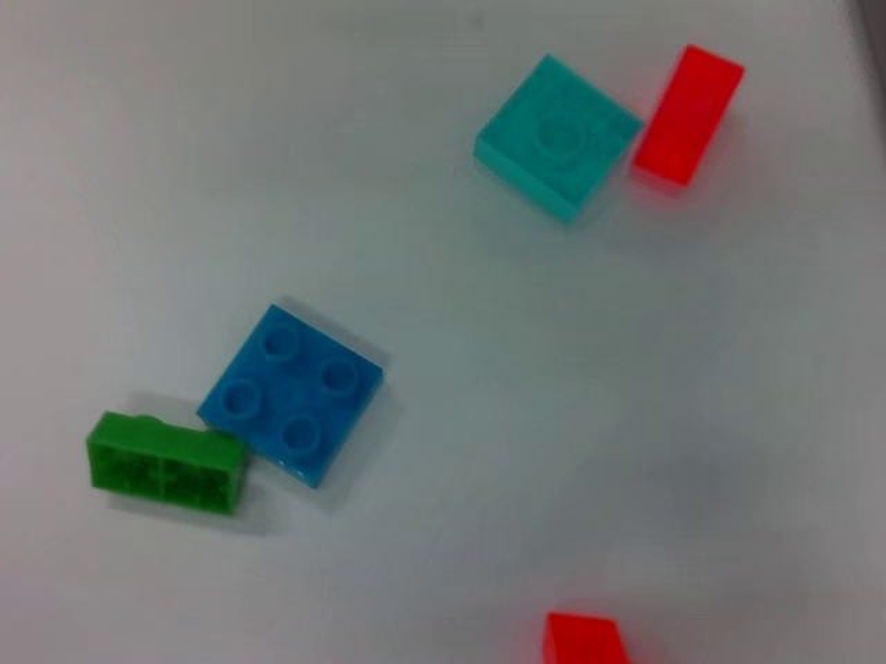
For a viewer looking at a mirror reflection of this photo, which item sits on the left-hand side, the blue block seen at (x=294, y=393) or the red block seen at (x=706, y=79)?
the red block
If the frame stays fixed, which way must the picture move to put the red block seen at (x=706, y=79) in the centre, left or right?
left
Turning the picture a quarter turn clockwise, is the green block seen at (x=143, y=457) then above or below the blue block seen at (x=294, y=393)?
above
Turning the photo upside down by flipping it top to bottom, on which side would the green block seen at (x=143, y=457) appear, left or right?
left
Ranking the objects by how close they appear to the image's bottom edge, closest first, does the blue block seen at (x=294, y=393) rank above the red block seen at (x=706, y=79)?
yes
